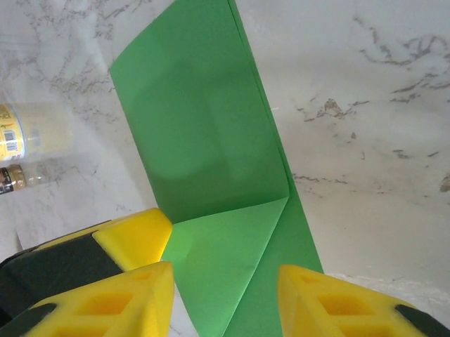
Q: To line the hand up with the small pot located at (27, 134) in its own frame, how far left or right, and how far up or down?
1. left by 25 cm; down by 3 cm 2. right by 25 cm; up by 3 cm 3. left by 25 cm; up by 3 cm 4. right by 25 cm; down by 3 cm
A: 1
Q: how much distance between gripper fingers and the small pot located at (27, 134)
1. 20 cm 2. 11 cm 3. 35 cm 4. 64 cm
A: 3
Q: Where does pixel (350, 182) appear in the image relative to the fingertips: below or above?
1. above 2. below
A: 1
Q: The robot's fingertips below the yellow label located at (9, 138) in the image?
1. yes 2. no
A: 1
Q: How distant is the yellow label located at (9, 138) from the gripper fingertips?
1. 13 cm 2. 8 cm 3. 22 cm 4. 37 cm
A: 4
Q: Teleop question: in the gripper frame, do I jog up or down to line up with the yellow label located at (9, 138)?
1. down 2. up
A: 1
